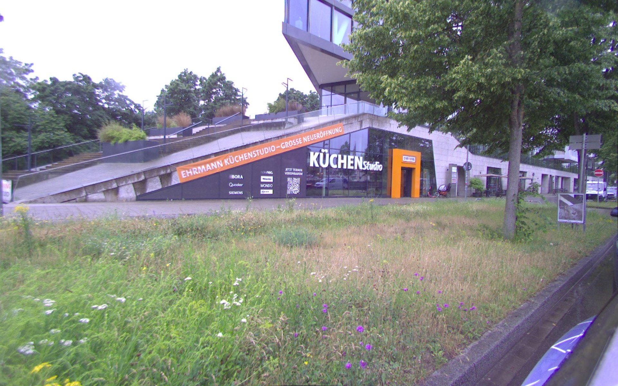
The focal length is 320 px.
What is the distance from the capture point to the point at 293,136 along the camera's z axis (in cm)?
2030

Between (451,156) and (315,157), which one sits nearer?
(315,157)

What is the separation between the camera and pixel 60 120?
33.5m

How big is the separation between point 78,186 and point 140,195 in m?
2.45

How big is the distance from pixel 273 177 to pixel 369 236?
13.0 m

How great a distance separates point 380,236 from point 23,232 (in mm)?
6844

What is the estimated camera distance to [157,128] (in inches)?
1022

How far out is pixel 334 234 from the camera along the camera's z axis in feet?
23.7

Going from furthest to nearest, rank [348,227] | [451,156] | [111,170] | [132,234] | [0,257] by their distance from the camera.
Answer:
[451,156] → [111,170] → [348,227] → [132,234] → [0,257]

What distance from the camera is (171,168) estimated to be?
1596 centimetres

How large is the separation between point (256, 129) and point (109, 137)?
941 centimetres

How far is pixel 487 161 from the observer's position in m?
40.6

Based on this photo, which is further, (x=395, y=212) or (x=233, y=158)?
(x=233, y=158)

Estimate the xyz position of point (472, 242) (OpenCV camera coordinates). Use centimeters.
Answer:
(341, 104, 649)

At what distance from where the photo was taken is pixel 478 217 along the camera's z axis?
37.8ft

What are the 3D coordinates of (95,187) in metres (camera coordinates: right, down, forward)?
(-9.20, -0.09, 14.05)

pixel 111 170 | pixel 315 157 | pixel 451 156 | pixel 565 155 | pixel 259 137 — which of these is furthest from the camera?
pixel 565 155

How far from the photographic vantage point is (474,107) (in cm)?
941

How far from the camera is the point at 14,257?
4463 millimetres

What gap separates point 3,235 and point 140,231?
196 centimetres

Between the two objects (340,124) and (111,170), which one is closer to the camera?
(111,170)

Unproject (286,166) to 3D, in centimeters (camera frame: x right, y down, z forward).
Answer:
(-114, -139, 2017)

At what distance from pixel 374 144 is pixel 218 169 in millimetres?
34509
